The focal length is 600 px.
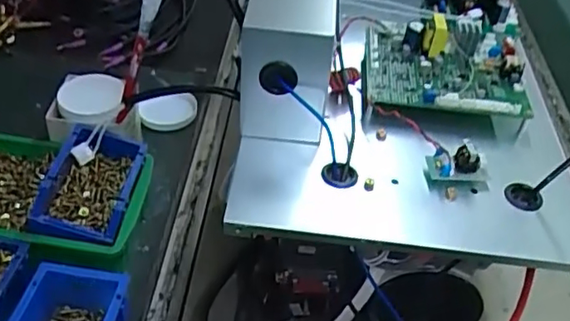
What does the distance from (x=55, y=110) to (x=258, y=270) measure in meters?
0.367

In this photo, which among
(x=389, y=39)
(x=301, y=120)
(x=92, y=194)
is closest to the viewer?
(x=301, y=120)

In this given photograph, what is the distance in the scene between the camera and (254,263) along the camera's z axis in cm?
76.2

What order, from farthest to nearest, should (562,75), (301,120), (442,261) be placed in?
(562,75) → (442,261) → (301,120)

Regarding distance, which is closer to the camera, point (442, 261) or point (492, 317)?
point (442, 261)

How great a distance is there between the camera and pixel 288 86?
48.9cm

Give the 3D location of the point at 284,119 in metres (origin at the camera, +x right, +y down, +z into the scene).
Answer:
(0.000, -0.035, 0.509)

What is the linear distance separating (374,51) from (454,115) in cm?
11.0

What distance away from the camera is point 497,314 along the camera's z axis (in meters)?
0.675

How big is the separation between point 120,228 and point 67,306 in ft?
0.362

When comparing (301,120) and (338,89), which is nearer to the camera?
(301,120)

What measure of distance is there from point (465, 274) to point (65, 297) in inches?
18.20

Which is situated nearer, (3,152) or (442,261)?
(442,261)

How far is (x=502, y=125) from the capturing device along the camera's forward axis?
56.1 cm

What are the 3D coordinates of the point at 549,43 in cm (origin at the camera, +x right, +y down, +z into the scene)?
(62.7, -27.6, 141.3)

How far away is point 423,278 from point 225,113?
1.780 ft

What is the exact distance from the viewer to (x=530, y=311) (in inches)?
31.50

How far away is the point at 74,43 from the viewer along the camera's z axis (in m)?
1.170

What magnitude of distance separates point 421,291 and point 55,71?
719 millimetres

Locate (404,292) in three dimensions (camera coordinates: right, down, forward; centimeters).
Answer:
(13.7, 15.2, 68.8)

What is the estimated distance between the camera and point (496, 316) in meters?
0.675

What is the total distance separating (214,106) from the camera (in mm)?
1106

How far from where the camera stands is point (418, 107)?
55.2 cm
